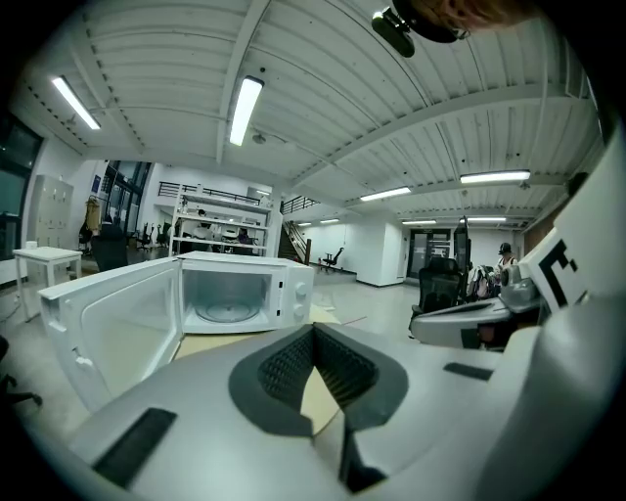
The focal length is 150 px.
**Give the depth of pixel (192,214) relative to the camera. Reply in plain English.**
In camera coordinates, pixel (192,214) has a depth of 2.34m.

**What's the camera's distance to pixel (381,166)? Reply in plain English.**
Pixel (381,166) lies at roughly 2.63m from the camera.

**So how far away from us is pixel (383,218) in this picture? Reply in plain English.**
From where the picture was taken, pixel (383,218) is about 4.82m away.

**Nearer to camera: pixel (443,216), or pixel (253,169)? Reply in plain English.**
Comparing pixel (443,216) with pixel (253,169), the nearer to the camera is pixel (253,169).

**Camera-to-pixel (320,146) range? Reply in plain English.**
Seen from the camera, pixel (320,146) lies at a depth of 2.31m.

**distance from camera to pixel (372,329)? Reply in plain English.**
Along the camera's viewing axis, pixel (372,329) is 2.04m out.

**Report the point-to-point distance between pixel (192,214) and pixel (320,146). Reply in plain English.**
Pixel (192,214) and pixel (320,146) sit about 2.73m from each other.

